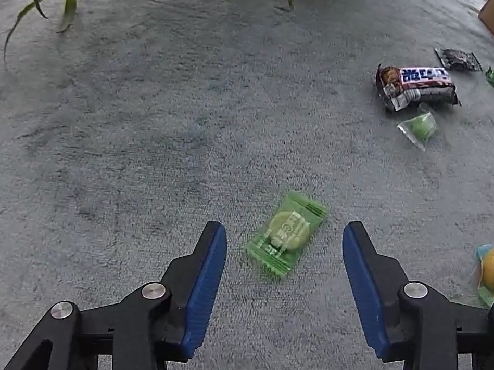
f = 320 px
<question>Which side of the green candy packet @ (278, 246), left or right as the camera sees it, would you poke so that it slides closer to the small dark packet @ (402, 87)?</question>
<answer>left</answer>
<question>If the small dark packet @ (402, 87) and the green candy packet @ (278, 246) swapped places, would the small dark packet @ (402, 87) end up farther left in the picture?</question>
<answer>yes</answer>
